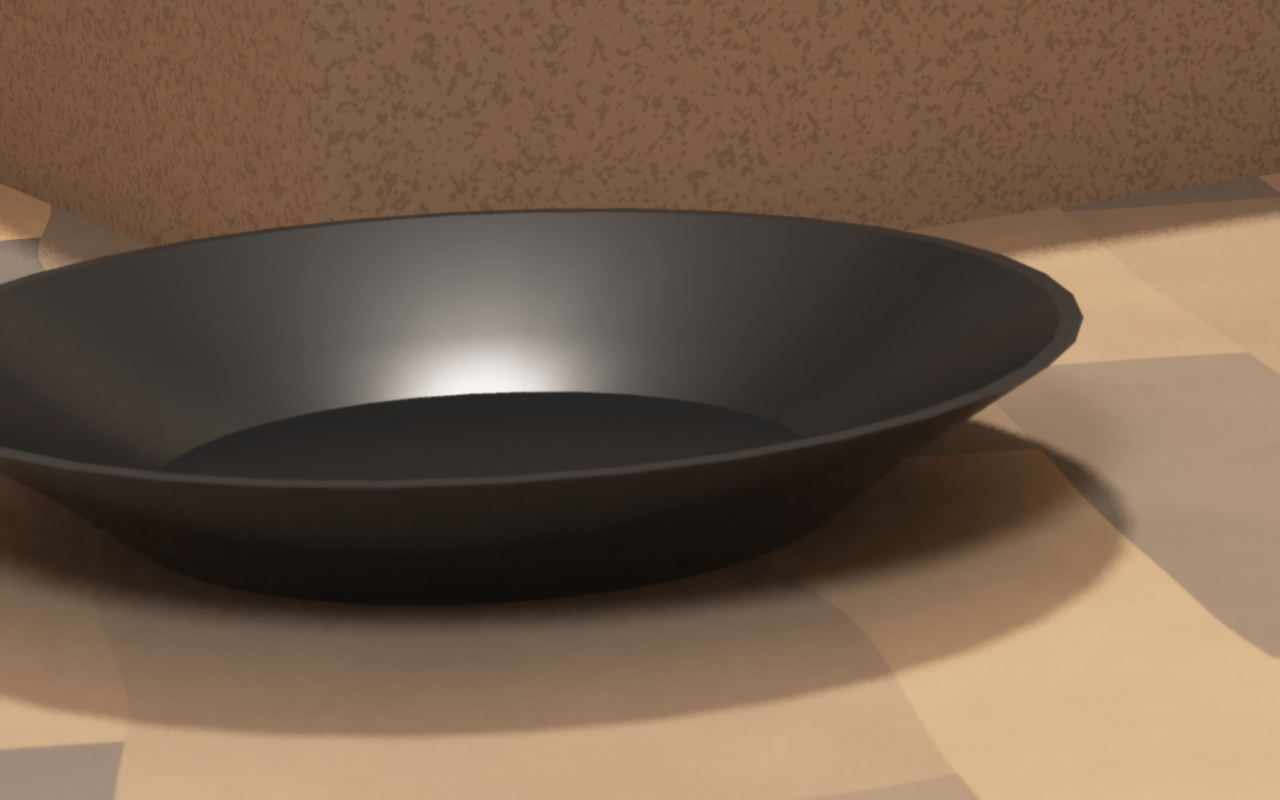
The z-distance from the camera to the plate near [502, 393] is 0.598 meters.
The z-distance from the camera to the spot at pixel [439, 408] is 0.591 meters.
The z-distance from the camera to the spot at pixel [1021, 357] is 0.535 meters.
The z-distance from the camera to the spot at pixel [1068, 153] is 0.733 meters.
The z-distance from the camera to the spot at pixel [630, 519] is 0.490 meters.
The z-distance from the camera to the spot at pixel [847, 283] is 0.596 meters.
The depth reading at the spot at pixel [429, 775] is 0.447 meters.
